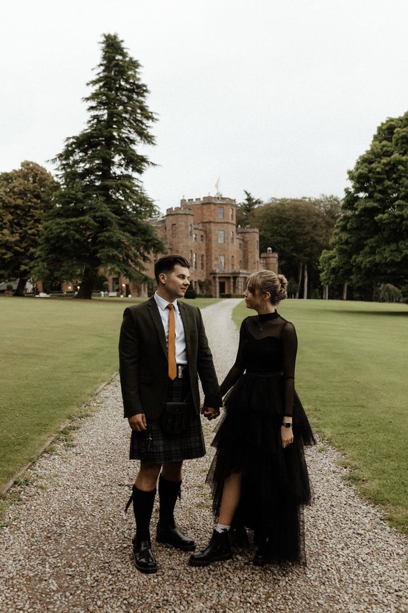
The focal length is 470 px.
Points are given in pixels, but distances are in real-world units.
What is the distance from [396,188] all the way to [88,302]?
71.1 feet

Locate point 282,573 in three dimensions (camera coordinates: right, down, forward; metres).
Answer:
(0.51, 1.72, 3.03)

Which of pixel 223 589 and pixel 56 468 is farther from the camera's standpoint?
pixel 56 468

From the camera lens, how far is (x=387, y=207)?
30.4 m

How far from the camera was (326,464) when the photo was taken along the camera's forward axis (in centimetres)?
507

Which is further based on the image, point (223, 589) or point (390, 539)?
point (390, 539)

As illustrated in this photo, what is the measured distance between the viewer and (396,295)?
179ft

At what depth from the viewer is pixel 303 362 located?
11.4 meters

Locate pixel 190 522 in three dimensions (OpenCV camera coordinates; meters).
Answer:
(-0.11, 1.71, 3.71)

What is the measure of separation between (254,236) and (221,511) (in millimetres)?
64319

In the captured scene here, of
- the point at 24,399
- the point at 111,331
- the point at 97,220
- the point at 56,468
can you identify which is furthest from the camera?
the point at 97,220

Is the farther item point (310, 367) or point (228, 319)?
point (228, 319)

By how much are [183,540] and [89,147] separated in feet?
120

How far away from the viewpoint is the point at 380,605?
271 cm

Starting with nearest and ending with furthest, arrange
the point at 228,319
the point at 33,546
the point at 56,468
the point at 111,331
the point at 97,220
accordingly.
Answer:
the point at 33,546 → the point at 56,468 → the point at 111,331 → the point at 228,319 → the point at 97,220

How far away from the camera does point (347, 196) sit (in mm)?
31859

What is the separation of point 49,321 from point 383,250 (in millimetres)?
20450

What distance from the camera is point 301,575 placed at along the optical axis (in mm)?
3006

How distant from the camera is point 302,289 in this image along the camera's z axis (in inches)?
2781

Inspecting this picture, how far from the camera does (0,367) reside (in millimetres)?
9961

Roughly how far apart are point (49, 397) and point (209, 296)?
49.8 metres

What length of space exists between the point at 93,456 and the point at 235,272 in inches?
2168

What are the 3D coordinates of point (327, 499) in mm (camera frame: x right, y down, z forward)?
(1104, 1718, 4184)
